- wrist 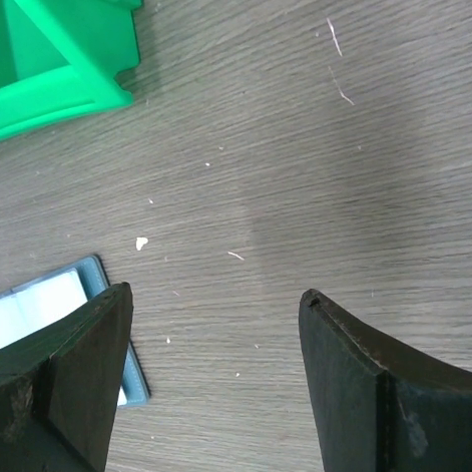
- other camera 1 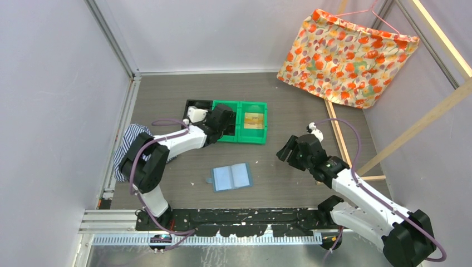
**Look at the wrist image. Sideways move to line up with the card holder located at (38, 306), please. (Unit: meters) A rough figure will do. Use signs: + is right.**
-0.13

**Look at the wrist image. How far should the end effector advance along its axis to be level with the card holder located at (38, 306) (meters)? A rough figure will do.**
0.08

